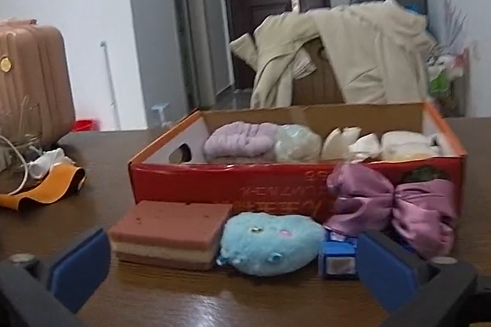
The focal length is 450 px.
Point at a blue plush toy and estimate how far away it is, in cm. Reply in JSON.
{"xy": [272, 243], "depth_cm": 33.4}
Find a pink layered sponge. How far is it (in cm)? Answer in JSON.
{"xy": [170, 234], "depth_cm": 37.0}
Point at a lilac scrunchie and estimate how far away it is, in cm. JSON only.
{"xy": [239, 141], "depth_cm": 58.6}
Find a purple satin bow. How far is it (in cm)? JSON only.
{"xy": [393, 207], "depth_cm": 32.5}
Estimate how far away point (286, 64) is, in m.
1.25
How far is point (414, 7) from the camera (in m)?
2.84
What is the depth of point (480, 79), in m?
1.69
